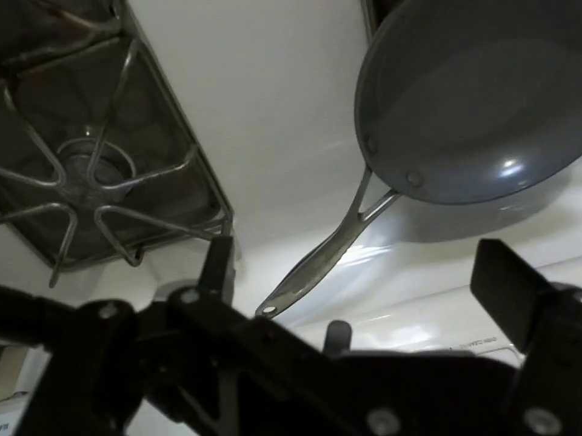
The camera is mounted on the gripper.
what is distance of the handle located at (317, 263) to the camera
About 42.0 cm

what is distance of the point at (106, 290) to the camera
About 52.3 cm

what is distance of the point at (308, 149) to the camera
About 42.5 cm

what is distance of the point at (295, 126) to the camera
About 40.8 cm

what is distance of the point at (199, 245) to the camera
About 48.9 cm

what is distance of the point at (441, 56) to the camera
About 34.7 cm

